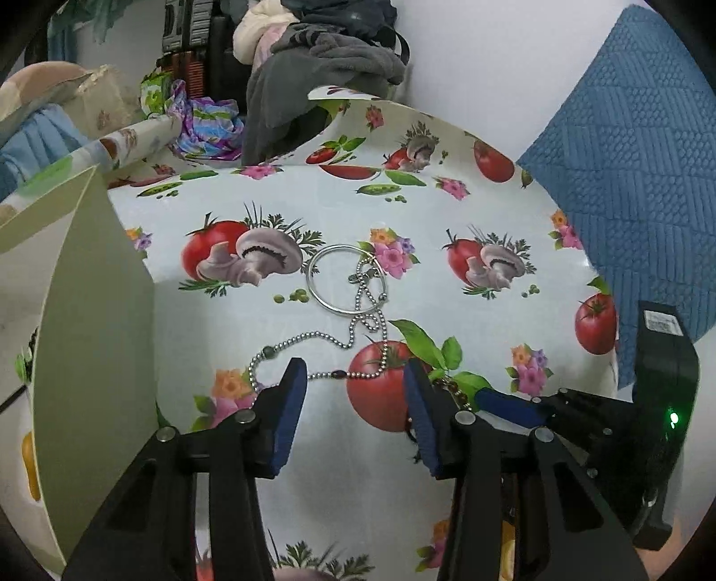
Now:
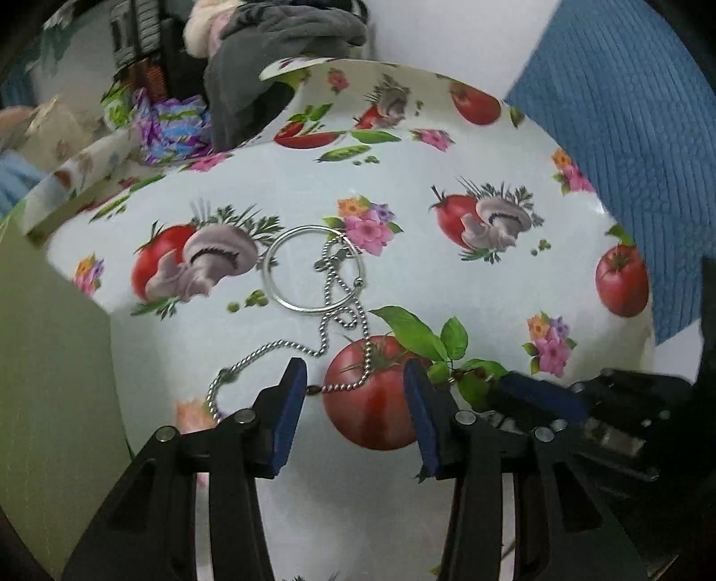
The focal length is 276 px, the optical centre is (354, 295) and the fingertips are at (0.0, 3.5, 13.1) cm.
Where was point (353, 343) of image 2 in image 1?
[374, 343]
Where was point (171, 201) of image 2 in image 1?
[225, 198]
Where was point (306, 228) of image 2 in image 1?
[344, 247]
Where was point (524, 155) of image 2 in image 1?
[528, 213]
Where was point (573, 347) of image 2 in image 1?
[549, 376]
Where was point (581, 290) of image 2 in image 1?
[561, 329]
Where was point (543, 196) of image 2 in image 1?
[538, 249]
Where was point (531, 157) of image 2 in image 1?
[533, 215]
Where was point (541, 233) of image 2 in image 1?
[532, 279]
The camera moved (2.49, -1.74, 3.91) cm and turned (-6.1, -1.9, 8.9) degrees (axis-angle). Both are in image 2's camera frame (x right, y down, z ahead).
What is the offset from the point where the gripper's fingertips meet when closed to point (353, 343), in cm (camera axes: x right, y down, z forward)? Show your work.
Match in image 1: (374, 343)
Lens distortion: small
With the camera's turn undone = (374, 343) rotated by (6.1, 1.9, -8.9) degrees = (388, 309)
Parallax in x = 388 - 353 = 35 px
Pixels from centre = 388 - 354 = 34 px
Depth = (focal length * move right - pixels from centre * move ahead) / parallax = (276 * 2.49 - 34 * 3.91) / 35 = (687.24 - 132.94) / 35 = 554.3 / 35 = 15.8 cm
Right of the camera = (x - centre x) * depth / focal length = (353 - 354) * 15.8 / 276 = -0.1 cm
Down from the camera = (y - centre y) * depth / focal length = (343 - 295) * 15.8 / 276 = 2.7 cm
From the fingertips = (right, down, depth) - fingertips = (-0.1, 2.7, 15.8) - (0.0, 3.5, 13.1) = (-0.1, -0.8, 2.7) cm
Is that point where the fingertips would close? no
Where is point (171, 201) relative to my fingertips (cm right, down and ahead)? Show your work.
Match in image 1: (225, 198)
Lens distortion: too large to triangulate
Estimated depth ~ 18.8 cm
Right of the camera ~ -15.7 cm
Down from the camera ~ -8.0 cm
From the fingertips = (right, down, depth) - fingertips = (-15.7, -8.0, 18.8) - (0.0, 3.5, 13.1) = (-15.7, -11.5, 5.7) cm
Is that point where the fingertips would close? no
